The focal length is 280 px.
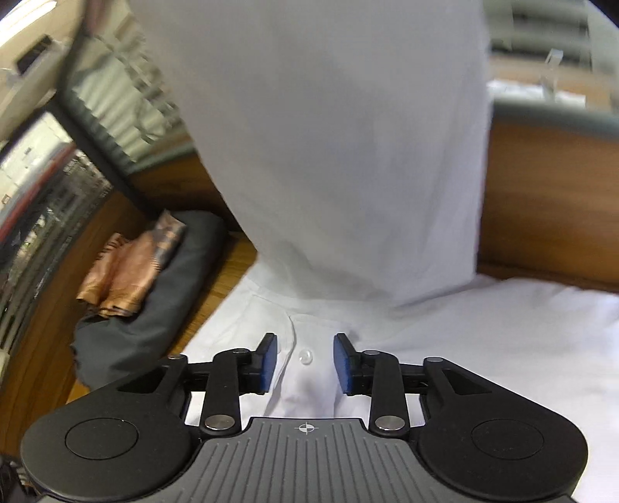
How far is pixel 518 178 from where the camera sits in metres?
0.125

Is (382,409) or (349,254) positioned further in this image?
(349,254)

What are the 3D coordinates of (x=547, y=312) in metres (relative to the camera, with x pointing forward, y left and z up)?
(0.129, -0.152, -0.027)

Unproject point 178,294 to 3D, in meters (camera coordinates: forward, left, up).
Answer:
(0.284, 0.131, -0.027)

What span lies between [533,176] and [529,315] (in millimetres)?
83

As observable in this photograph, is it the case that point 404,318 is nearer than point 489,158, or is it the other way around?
point 489,158

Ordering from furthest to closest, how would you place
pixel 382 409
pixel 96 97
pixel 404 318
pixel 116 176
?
pixel 116 176 → pixel 96 97 → pixel 404 318 → pixel 382 409

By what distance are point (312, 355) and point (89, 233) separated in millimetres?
405

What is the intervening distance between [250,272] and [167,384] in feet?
0.706

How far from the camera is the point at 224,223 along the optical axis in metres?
0.331

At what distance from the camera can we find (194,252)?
0.294m

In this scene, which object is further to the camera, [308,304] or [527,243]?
[308,304]

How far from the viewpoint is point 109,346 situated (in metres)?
0.277

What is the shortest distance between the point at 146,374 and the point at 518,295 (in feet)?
0.636

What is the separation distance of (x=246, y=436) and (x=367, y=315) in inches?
5.88

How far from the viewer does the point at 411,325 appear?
0.566 feet

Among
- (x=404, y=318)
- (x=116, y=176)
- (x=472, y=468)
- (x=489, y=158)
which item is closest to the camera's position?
(x=472, y=468)

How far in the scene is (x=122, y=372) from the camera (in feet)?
0.868

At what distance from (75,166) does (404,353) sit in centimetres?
49.7

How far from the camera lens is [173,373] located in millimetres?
72

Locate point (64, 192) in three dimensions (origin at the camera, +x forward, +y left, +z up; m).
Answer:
(0.324, 0.374, 0.119)

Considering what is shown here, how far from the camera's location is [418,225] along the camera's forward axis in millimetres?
136

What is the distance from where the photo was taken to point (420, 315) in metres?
0.172
